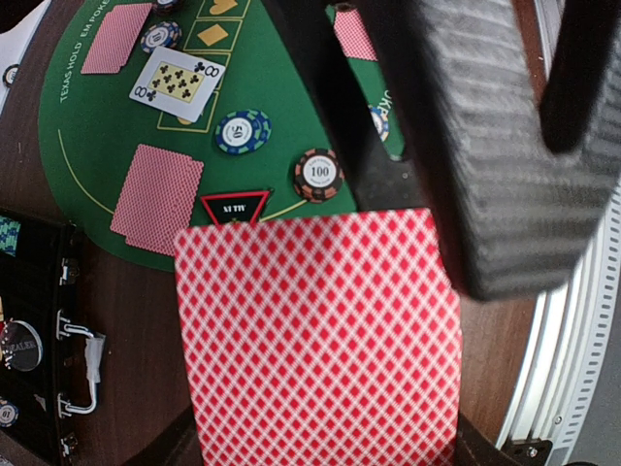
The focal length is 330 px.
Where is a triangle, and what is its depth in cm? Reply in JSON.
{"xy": [229, 208], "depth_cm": 26.3}
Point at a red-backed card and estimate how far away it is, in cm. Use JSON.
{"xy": [322, 334], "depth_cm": 6.8}
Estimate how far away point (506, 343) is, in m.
0.27
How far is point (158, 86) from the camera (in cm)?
27.4
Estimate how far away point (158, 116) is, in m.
0.28
